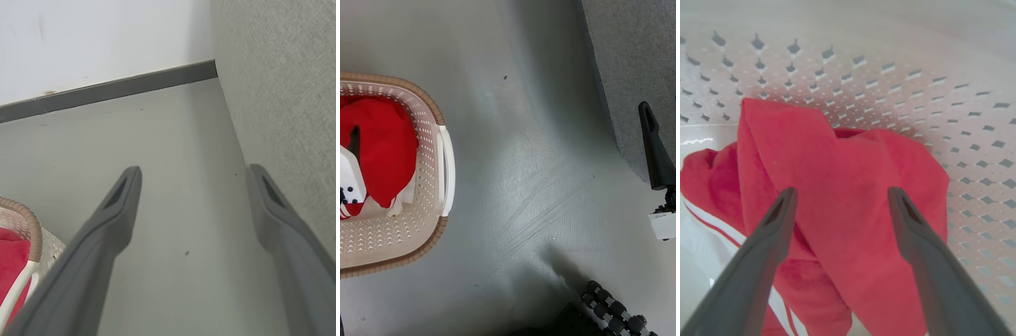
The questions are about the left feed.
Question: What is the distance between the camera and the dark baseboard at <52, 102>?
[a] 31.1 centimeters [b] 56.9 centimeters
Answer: [b] 56.9 centimeters

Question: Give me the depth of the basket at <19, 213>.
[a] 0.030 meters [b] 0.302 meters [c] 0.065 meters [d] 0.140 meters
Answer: [b] 0.302 meters

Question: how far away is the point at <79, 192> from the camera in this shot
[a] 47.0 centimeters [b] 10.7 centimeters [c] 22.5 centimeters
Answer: [a] 47.0 centimeters

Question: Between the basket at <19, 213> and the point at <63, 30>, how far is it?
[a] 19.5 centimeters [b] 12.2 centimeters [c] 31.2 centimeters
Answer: [c] 31.2 centimeters

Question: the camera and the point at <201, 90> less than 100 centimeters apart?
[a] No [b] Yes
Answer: [b] Yes

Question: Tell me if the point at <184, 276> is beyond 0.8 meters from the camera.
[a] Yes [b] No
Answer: [b] No

